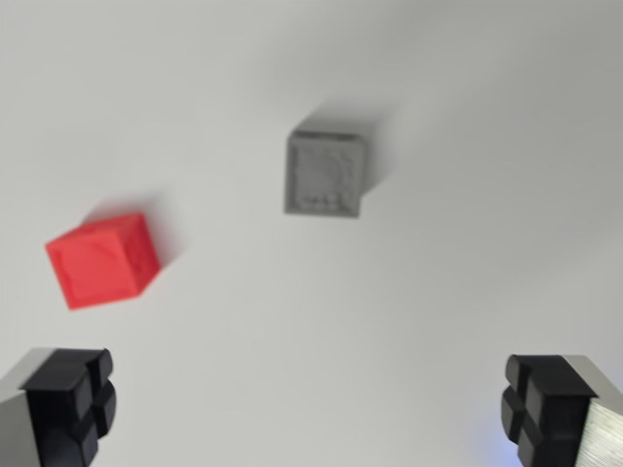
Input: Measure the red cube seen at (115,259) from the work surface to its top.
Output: 52 mm.
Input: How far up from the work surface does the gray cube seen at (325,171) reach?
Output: 53 mm.
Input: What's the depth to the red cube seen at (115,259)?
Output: 360 mm.
